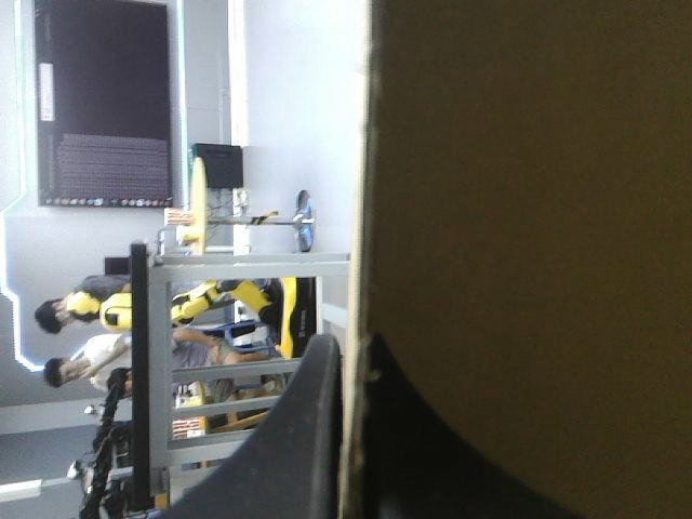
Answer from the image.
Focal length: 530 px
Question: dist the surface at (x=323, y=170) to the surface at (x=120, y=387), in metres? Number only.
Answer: 1.59

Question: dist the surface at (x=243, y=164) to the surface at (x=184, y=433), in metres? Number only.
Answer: 3.30

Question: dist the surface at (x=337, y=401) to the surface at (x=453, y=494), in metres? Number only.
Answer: 0.03

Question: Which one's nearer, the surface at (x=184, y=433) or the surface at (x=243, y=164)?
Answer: surface at (x=184, y=433)

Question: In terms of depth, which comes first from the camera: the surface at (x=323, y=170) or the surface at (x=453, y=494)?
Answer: surface at (x=453, y=494)

